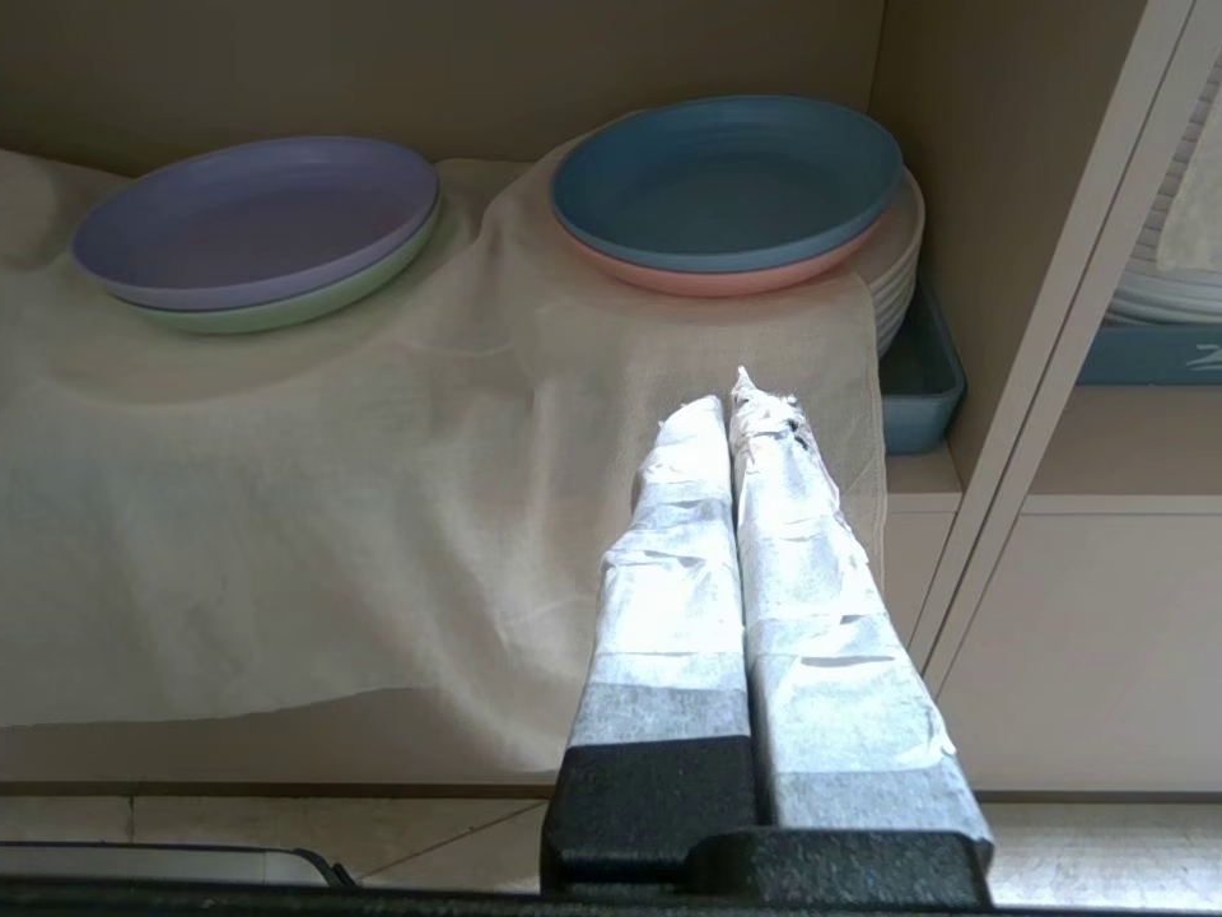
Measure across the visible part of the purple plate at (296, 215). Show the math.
Real size ≈ 18.8 cm
Edges: (77, 259), (437, 187)
Apparent size = √((437 - 77)² + (259 - 187)²) = 367 px
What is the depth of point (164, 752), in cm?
65.8
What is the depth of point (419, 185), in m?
0.476
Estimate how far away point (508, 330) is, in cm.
42.6
